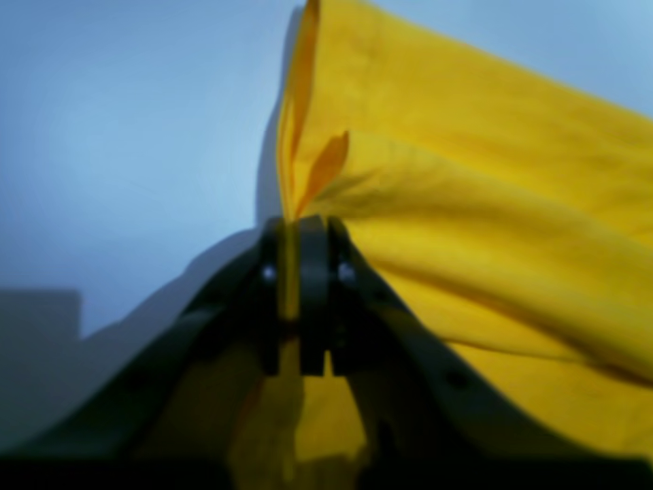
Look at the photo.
range to the point at column 556, row 327: 15.0 cm
spatial distance the point at column 288, row 120 to the point at column 347, row 64: 3.4 cm
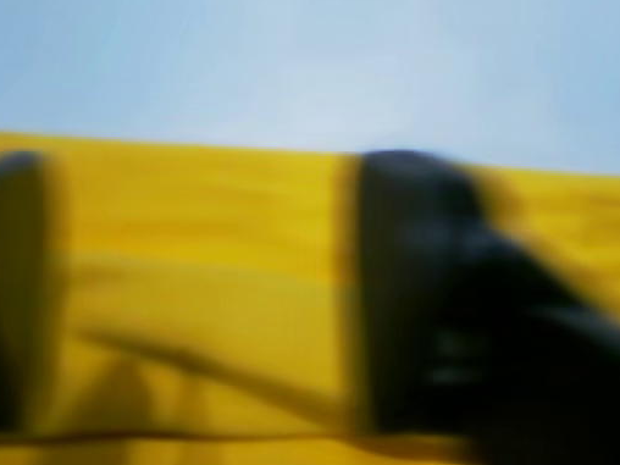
range to the point at column 320, row 5: 28.0 cm
spatial distance the point at column 359, row 9 to the point at column 165, row 18: 8.2 cm
